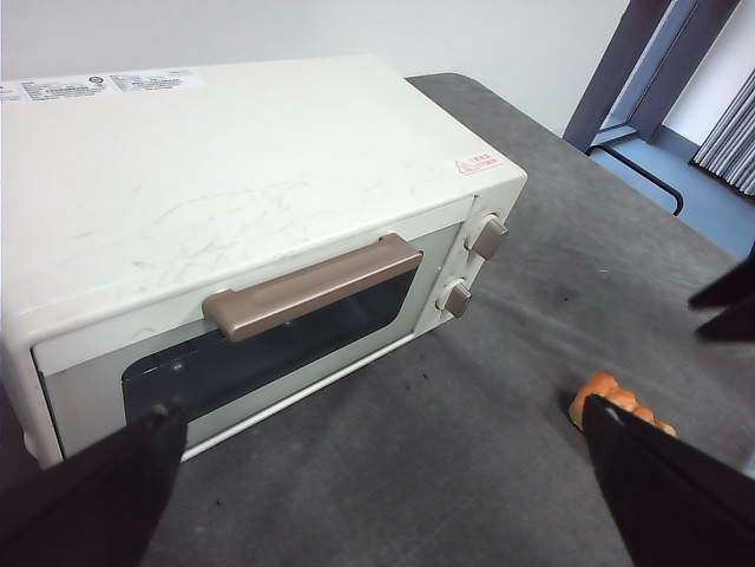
What is the current distance between the fingertips and the oven at pixel (237, 226)? No need to be exact. Answer: 20 cm.
